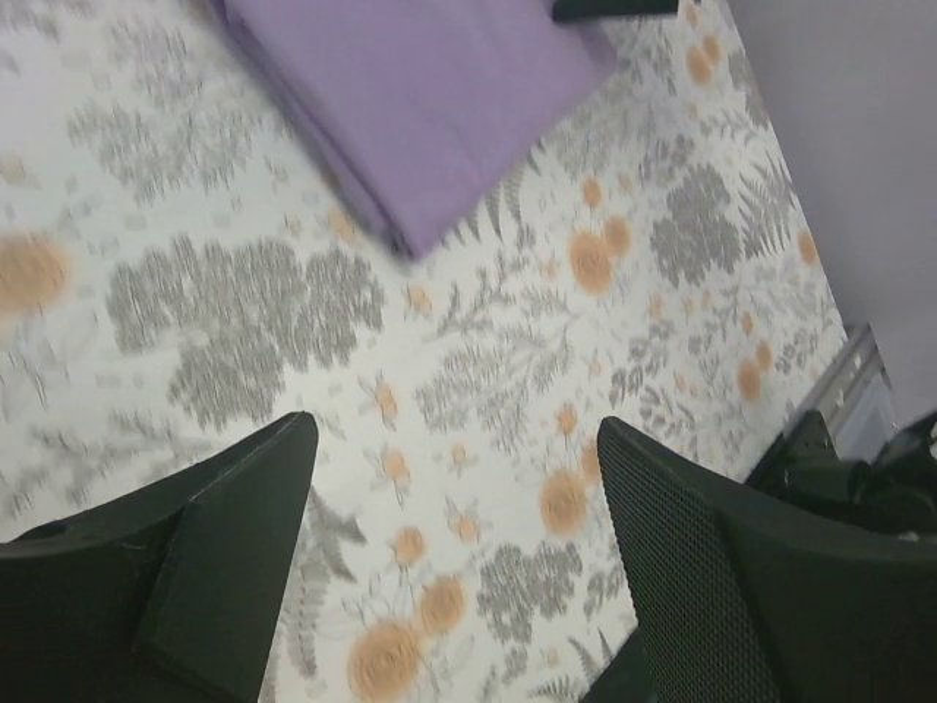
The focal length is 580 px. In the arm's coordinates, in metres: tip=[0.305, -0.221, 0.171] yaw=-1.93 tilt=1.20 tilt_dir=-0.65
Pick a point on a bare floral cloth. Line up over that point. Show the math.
Bare floral cloth: at (196, 293)
Spot straight below the gripper: (268, 452)
Gap right in the image ≈ -0.039 m
Gap up in the image ≈ 0.070 m
Image right, in the arm's axes = (cos(yaw), sin(yaw)) = (cos(-1.93), sin(-1.93)) = (-0.352, -0.936)
Image up, in the arm's axes = (-sin(yaw), cos(yaw)) = (0.936, -0.352)
Move = gap right × image right + gap up × image up = -0.039 × (-0.352, -0.936) + 0.070 × (0.936, -0.352) = (0.079, 0.012) m
Target = tip + move = (0.305, -0.221) + (0.079, 0.012) = (0.384, -0.209) m
Length of the move = √(0.079² + 0.012²) = 0.080 m
Lined up already (within 0.02 m)? 0.080 ≥ 0.02, so no
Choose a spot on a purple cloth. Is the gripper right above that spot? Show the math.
Purple cloth: at (420, 98)
Spot straight below the gripper: (268, 452)
Gap right in the image ≈ 0.058 m
Gap up in the image ≈ 0.195 m
Image right, in the arm's axes = (cos(yaw), sin(yaw)) = (cos(-1.93), sin(-1.93)) = (-0.352, -0.936)
Image up, in the arm's axes = (-sin(yaw), cos(yaw)) = (0.936, -0.352)
Move = gap right × image right + gap up × image up = 0.058 × (-0.352, -0.936) + 0.195 × (0.936, -0.352) = (0.162, -0.123) m
Target = tip + move = (0.305, -0.221) + (0.162, -0.123) = (0.467, -0.344) m
Length of the move = √(0.162² + (-0.123)²) = 0.203 m
Lined up (within 0.02 m)? 0.203 ≥ 0.02, so no
